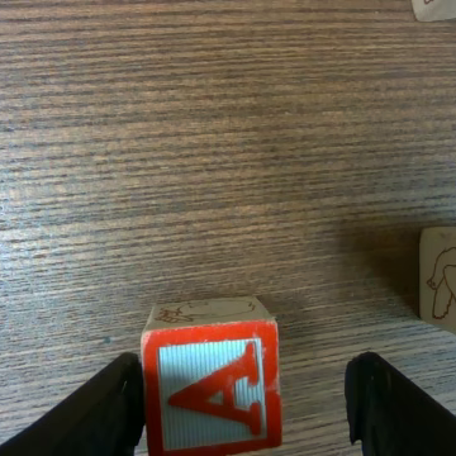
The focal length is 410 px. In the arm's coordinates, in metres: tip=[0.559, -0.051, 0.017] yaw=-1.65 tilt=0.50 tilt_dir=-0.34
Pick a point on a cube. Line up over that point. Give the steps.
Cube: at (210, 374)
Spot straight below the gripper: (249, 374)
Gap right in the image ≈ -0.009 m
Gap up in the image ≈ 0.002 m
Image right, in the arm's axes = (cos(yaw), sin(yaw)) = (cos(-1.65), sin(-1.65)) = (-0.079, -0.997)
Image up, in the arm's axes = (-sin(yaw), cos(yaw)) = (0.997, -0.079)
Move = gap right × image right + gap up × image up = -0.009 × (-0.079, -0.997) + 0.002 × (0.997, -0.079) = (0.003, 0.009) m
Target = tip + move = (0.559, -0.051) + (0.003, 0.009) = (0.562, -0.042) m
Length of the move = √(0.003² + 0.009²) = 0.009 m
Lined up before the move (within 0.02 m)? 0.009 < 0.02, so yes
